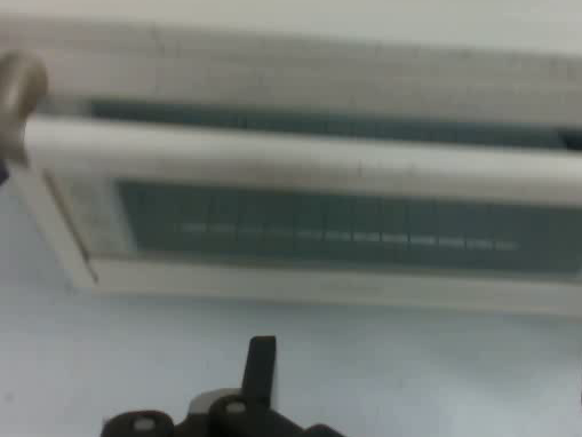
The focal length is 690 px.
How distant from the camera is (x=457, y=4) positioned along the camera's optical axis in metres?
0.304

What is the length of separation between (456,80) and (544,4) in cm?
5.0

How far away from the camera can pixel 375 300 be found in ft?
1.863

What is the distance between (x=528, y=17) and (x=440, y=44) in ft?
0.139

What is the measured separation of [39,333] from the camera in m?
0.550

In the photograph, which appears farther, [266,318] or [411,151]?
[266,318]

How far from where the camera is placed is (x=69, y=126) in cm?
28.7

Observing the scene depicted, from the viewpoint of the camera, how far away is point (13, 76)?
30.2 cm

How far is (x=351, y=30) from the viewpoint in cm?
29.6

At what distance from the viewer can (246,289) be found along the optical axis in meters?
0.556

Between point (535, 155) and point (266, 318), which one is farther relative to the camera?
point (266, 318)

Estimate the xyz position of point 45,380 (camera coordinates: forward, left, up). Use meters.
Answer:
(0.532, 0.186, -0.123)

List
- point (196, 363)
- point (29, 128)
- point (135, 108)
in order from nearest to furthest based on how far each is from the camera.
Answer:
point (29, 128) < point (135, 108) < point (196, 363)

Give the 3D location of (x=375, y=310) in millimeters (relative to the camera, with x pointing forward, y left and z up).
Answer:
(572, -70, -77)

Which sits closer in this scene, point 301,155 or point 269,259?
point 301,155

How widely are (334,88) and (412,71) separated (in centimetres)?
3.6

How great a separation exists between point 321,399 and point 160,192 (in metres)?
0.216

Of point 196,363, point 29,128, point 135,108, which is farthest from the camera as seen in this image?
point 196,363

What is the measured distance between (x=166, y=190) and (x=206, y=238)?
5.6 cm

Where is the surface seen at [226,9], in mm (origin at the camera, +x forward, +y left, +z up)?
(297, 27, 88)

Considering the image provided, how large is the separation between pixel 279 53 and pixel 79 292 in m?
0.342

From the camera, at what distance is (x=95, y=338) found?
1.805 ft

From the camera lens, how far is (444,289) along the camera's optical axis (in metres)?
0.555
